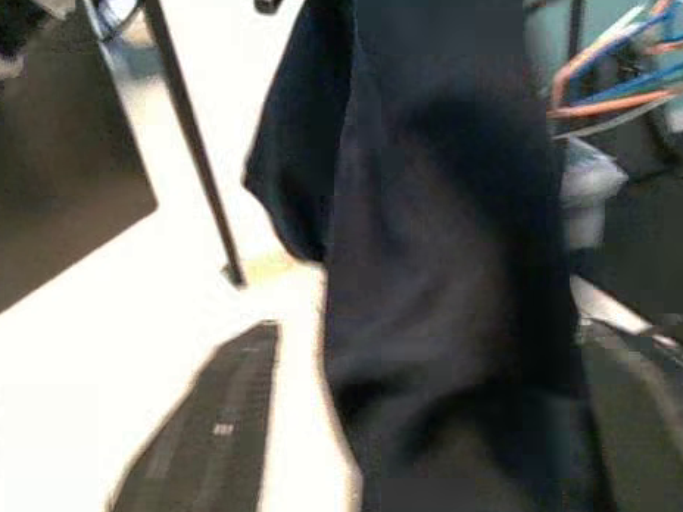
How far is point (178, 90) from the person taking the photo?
0.905m

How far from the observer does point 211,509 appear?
0.235 ft

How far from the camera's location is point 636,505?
0.273 feet

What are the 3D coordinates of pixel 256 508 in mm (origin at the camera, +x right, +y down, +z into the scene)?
(-12, 37, 88)

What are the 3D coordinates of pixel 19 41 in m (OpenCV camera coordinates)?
(-0.175, -0.117, 0.332)

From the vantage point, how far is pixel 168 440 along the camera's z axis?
8.2 cm

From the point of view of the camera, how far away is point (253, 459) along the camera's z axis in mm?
87

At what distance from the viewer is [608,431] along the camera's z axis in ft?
0.307

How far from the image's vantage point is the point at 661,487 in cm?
7.7

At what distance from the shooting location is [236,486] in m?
0.079

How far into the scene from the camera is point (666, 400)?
0.261ft
